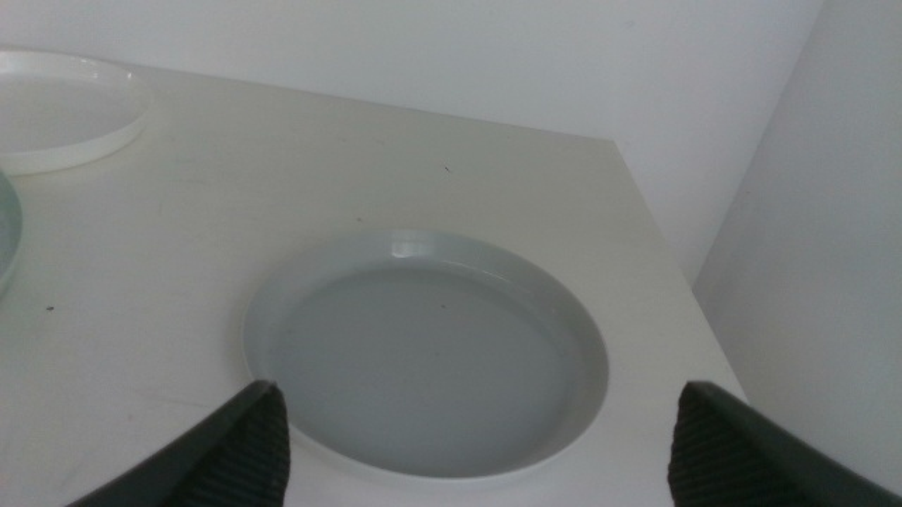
1. Give the along-axis distance from the fingertip plane to the grey-blue bowl at [422, 351].
A) 201 millimeters
B) 287 millimeters
A
2. How far apart are the jaw tips and the green bowl at [6, 224]?
A) 687 millimeters
B) 1285 millimeters
C) 2404 millimeters
D) 367 millimeters
D
3. What left-right shift would put the TCP in line with the grey-blue bowl at [422, 351]?
A) 23 millimeters to the left
B) 23 millimeters to the right
A
